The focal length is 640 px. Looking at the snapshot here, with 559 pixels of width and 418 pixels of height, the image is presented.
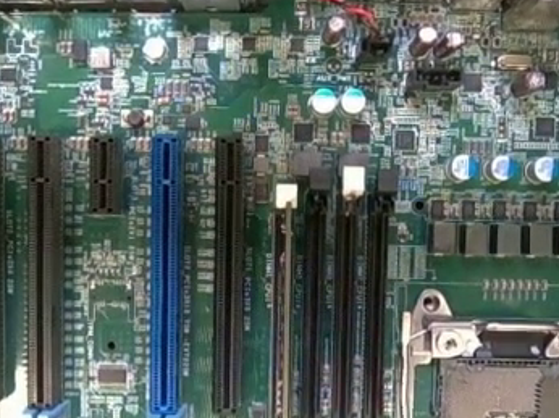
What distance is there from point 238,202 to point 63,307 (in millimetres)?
70

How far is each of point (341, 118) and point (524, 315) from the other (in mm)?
89

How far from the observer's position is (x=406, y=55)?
0.216 metres

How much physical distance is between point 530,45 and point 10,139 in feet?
0.576

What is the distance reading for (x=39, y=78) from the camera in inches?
8.37

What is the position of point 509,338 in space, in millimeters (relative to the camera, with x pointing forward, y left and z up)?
(212, -76, -43)

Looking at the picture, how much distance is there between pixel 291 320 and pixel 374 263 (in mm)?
33

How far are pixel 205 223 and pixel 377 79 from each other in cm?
7.4

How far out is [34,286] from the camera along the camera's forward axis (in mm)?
202

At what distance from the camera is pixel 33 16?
0.213m

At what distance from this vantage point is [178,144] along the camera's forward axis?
0.208 m

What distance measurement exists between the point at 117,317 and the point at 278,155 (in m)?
0.077

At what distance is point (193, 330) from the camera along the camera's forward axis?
0.211m

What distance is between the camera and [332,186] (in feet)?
0.692

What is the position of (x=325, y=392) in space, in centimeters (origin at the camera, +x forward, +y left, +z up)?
(21.0, -1.5, -6.2)

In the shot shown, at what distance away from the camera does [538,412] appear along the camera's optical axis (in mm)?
212

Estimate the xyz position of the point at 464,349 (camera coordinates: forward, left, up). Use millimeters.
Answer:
(210, -61, -46)

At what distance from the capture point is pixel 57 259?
20.7cm
